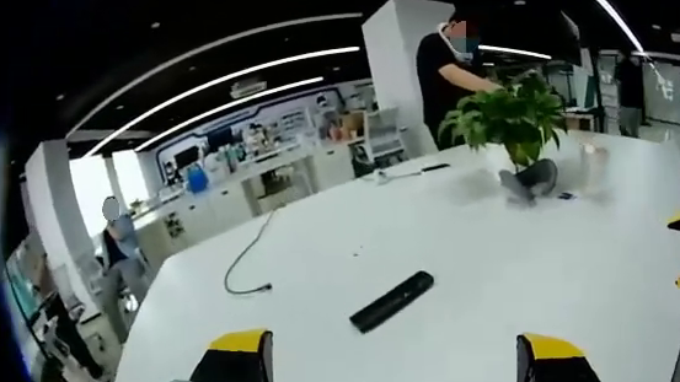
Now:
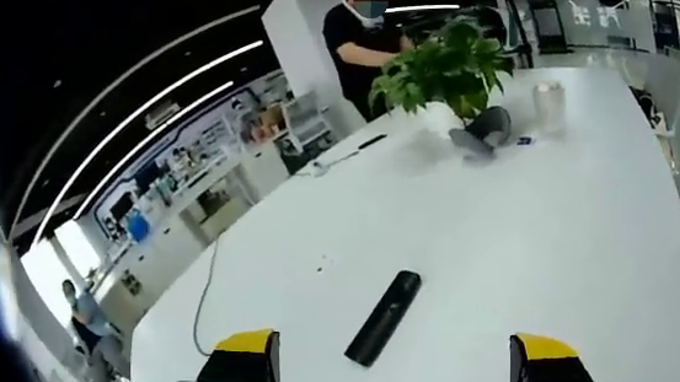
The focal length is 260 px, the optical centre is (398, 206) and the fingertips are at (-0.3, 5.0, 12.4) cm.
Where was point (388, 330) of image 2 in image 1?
[394, 310]
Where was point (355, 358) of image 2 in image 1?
[359, 324]
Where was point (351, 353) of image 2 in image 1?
[355, 319]
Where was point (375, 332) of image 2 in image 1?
[382, 309]
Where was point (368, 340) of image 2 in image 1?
[373, 314]
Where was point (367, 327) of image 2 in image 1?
[375, 304]
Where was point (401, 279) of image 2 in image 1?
[417, 277]
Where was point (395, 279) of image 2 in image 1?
[413, 276]
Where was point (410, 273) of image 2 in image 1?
[426, 274]
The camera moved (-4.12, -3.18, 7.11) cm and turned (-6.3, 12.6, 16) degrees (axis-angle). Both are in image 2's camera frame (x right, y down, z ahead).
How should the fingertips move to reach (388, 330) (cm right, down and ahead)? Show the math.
Same point in image 1: (394, 310)
Lens distortion: too large to triangulate
Depth ≈ 30.6 cm
Right of the camera ≈ -1.2 cm
Down from the camera ≈ 15.8 cm
Offset = (right, down, depth) - fingertips = (-1.2, 15.8, 30.6) - (-0.3, 5.0, 12.4) = (-0.9, 10.8, 18.2) cm
Between the fingers? no
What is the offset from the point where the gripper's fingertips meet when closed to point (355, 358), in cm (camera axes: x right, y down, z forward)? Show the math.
Same point in image 1: (359, 324)
Lens distortion: too large to triangulate
Depth ≈ 27.9 cm
Right of the camera ≈ -5.3 cm
Down from the camera ≈ 18.7 cm
Offset = (right, down, depth) - fingertips = (-5.3, 18.7, 27.9) - (-0.3, 5.0, 12.4) = (-5.0, 13.7, 15.5) cm
Between the fingers? no
